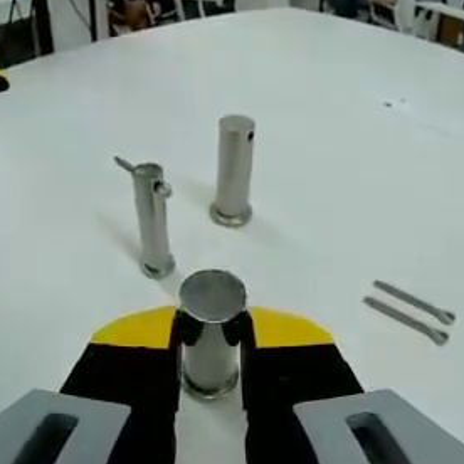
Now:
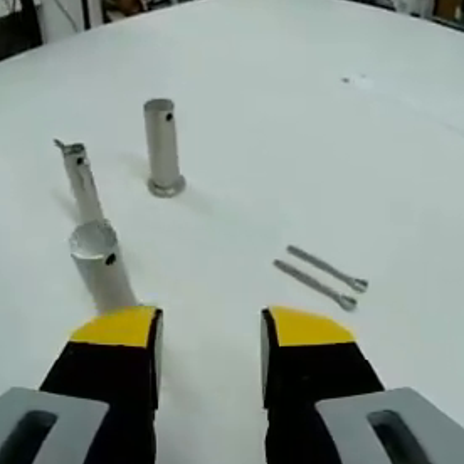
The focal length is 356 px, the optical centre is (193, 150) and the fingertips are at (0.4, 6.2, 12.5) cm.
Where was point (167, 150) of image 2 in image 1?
[241, 174]
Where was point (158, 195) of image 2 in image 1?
[222, 225]
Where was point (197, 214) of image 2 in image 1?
[265, 245]
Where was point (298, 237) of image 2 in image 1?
[377, 269]
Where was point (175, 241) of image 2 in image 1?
[251, 278]
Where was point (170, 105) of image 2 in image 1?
[250, 123]
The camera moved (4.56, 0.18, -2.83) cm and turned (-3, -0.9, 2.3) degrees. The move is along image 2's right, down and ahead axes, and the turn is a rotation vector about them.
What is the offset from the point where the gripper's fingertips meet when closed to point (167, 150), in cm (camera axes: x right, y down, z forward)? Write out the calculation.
Match in image 1: (241, 174)
Lens distortion: small
Corrected for the turn = (241, 174) rotated by (3, 0.9, -2.3) degrees = (247, 153)
Shift in x = 247 - 167 = 80 px
Pixels from centre = 247 - 193 = 54 px
Depth = (focal length * move right - pixels from centre * move ahead) / shift = (356 * 4.56 - 54 * (-2.83)) / 80 = (1623.36 - (-152.82)) / 80 = 1776.18 / 80 = 22.2 cm
Right of the camera = (x - centre x) * depth / focal length = (167 - 193) * 22.2 / 356 = -1.6 cm
Down from the camera = (y - centre y) * depth / focal length = (150 - 150) * 22.2 / 356 = 0.0 cm
Offset = (right, down, depth) - fingertips = (-1.6, 0.0, 22.2) - (0.4, 6.2, 12.5) = (-2.0, -6.2, 9.7) cm
Between the fingers? no
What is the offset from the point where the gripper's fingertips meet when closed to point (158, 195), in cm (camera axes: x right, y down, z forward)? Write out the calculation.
Match in image 1: (222, 225)
Lens distortion: small
Corrected for the turn = (222, 225) rotated by (3, 0.9, -2.3) degrees = (230, 205)
Shift in x = 230 - 158 = 72 px
Pixels from centre = 230 - 193 = 37 px
Depth = (focal length * move right - pixels from centre * move ahead) / shift = (356 * 4.56 - 37 * (-2.83)) / 72 = (1623.36 - (-104.71)) / 72 = 1728.07 / 72 = 24.0 cm
Right of the camera = (x - centre x) * depth / focal length = (158 - 193) * 24.0 / 356 = -2.4 cm
Down from the camera = (y - centre y) * depth / focal length = (195 - 150) * 24.0 / 356 = 3.0 cm
Offset = (right, down, depth) - fingertips = (-2.4, 3.0, 24.0) - (0.4, 6.2, 12.5) = (-2.8, -3.2, 11.5) cm
Between the fingers? no
